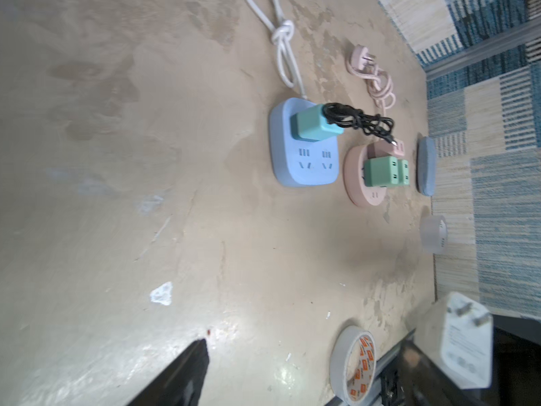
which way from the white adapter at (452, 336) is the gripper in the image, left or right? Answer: left
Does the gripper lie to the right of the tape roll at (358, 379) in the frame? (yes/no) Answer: no
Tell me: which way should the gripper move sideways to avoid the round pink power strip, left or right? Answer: left
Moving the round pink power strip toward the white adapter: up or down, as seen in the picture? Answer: down
